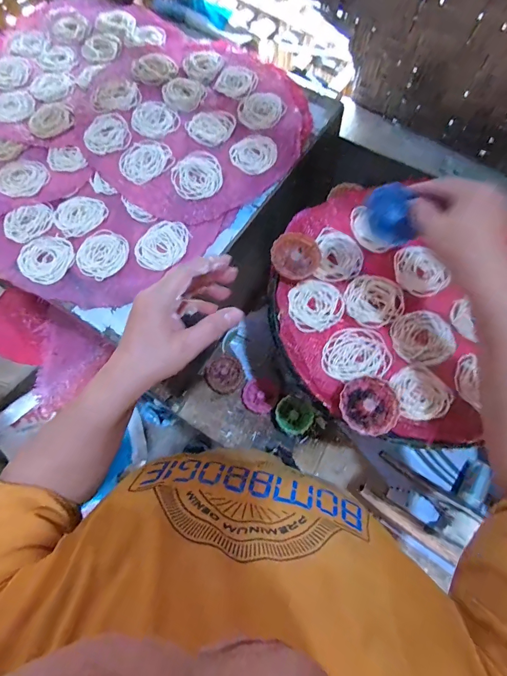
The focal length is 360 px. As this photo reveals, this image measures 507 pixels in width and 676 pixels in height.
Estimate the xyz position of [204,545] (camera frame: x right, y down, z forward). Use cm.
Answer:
(-3.6, 15.3, 26.9)

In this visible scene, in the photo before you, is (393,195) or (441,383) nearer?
(393,195)

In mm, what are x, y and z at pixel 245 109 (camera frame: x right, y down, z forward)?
(-13, -359, 573)

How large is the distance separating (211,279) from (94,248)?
0.805 feet

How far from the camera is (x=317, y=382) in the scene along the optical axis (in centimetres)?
42.5

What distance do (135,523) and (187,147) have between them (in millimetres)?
500

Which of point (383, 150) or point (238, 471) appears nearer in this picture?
point (238, 471)

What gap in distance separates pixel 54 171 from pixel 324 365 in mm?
485

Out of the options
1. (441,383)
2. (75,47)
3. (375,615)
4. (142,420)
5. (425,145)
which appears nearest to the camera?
(375,615)

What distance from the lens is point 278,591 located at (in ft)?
0.793

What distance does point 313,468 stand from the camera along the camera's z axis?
0.620 m

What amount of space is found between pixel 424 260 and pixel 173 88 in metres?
0.476

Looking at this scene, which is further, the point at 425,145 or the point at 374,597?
the point at 425,145

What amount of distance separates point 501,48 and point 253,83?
15.31 inches

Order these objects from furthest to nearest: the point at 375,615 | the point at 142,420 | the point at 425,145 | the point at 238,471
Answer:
the point at 142,420
the point at 425,145
the point at 238,471
the point at 375,615

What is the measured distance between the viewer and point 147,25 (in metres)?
0.646

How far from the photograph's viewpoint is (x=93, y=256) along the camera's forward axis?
48.2 cm

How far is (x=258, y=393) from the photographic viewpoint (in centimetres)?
65.2

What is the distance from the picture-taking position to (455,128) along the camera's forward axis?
2.311 ft

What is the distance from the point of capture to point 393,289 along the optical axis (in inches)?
18.08

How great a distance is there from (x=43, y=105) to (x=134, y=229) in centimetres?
28.1

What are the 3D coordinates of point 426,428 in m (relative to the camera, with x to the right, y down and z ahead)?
(0.191, 0.100, 0.403)

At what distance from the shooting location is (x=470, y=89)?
2.094 feet
